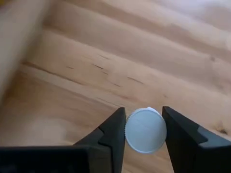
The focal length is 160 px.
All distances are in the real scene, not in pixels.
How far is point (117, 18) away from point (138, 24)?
0.089 feet

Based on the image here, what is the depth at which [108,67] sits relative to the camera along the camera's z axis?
0.175 meters

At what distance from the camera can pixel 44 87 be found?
170 mm

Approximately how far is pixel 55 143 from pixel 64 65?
0.080 m

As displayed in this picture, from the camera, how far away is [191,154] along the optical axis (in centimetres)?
6.0

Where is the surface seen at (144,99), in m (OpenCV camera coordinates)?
(0.032, 0.014, 0.168)

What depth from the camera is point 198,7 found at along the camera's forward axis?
19.3cm

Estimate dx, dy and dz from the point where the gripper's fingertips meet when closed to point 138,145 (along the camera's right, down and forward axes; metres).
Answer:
(-0.009, 0.013, -0.023)

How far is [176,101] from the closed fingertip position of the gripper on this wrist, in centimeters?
7.6

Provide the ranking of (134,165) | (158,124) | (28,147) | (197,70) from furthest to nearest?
(197,70) → (134,165) → (158,124) → (28,147)

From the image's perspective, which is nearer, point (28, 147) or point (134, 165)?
point (28, 147)

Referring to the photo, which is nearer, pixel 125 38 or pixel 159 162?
pixel 159 162

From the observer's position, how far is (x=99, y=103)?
16.7 cm

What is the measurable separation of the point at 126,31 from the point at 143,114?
127mm

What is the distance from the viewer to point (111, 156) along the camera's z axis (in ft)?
0.199

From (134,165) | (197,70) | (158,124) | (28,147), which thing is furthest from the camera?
(197,70)

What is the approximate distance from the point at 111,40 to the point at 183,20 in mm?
95

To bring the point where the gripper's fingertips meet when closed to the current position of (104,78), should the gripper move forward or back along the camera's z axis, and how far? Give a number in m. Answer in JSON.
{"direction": "forward", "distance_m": 0.065}

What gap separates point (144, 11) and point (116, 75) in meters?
0.091

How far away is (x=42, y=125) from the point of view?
16.2 cm

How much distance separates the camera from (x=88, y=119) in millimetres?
164

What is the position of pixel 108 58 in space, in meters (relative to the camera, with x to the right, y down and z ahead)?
(-0.007, -0.032, 0.177)

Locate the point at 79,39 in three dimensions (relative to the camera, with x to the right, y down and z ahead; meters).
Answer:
(-0.040, -0.053, 0.182)

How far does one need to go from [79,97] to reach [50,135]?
0.046m

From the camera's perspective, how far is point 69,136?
160 millimetres

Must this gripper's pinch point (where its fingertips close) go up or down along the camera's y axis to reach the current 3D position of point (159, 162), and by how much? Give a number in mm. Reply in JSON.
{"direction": "down", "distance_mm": 59}
